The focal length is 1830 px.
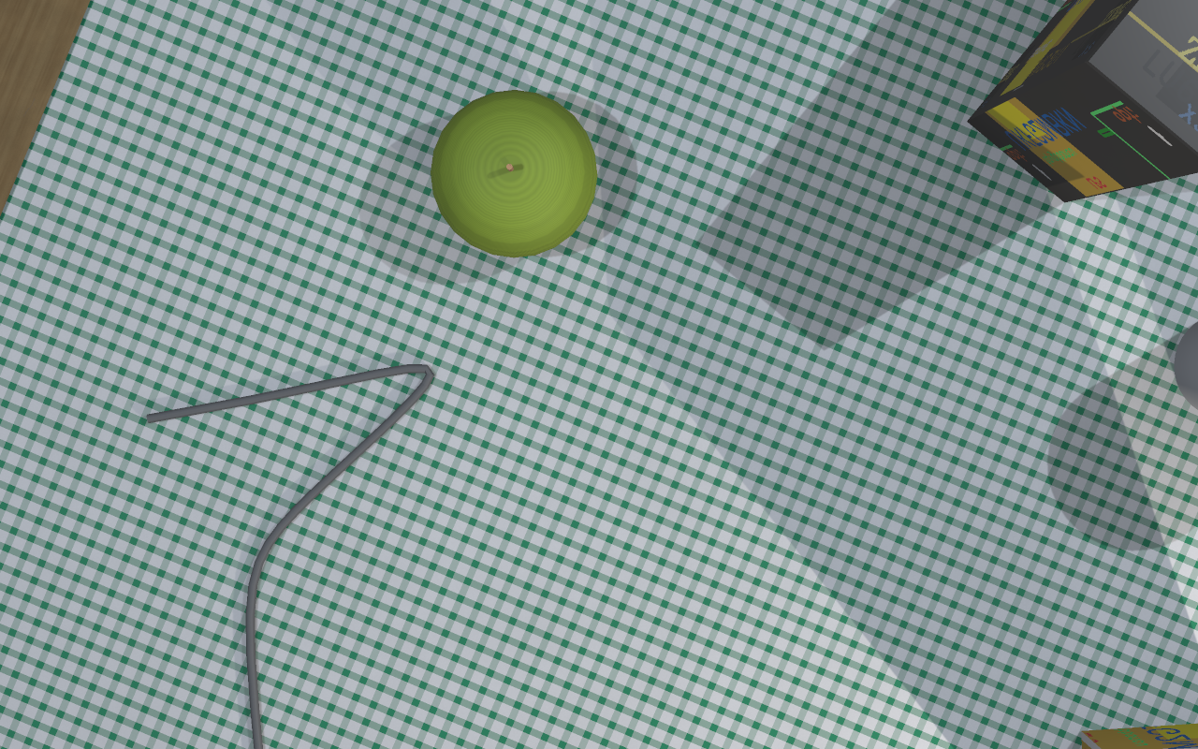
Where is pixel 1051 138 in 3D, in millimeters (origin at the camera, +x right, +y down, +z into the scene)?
(186, -97, 751)

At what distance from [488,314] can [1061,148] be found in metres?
0.264

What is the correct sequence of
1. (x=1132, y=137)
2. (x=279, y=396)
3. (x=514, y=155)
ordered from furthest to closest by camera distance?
1. (x=279, y=396)
2. (x=514, y=155)
3. (x=1132, y=137)

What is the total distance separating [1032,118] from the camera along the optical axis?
2.445 ft

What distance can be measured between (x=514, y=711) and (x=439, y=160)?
25.6cm

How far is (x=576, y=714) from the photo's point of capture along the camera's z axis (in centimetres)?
84.5

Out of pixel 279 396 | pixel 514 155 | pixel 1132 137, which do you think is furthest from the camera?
pixel 279 396

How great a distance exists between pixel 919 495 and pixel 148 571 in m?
0.357

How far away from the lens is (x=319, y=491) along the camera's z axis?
83.7 centimetres

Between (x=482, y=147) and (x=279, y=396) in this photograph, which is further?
(x=279, y=396)

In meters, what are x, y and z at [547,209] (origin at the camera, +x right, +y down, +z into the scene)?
(-0.022, -0.070, 0.775)

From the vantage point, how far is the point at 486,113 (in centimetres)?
77.7

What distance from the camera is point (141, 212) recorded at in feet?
2.744

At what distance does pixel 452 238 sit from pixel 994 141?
0.250 m

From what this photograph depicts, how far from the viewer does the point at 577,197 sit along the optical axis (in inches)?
30.80

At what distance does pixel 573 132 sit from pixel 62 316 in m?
0.254

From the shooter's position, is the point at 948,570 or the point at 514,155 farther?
the point at 948,570

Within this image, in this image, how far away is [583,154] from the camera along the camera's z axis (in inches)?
30.84

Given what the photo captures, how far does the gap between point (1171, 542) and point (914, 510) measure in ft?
0.391

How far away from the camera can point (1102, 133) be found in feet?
2.270

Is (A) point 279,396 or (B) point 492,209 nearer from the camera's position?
(B) point 492,209

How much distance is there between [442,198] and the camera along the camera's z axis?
78.6 cm

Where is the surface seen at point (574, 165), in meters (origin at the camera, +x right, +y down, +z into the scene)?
(-0.011, -0.089, 0.778)
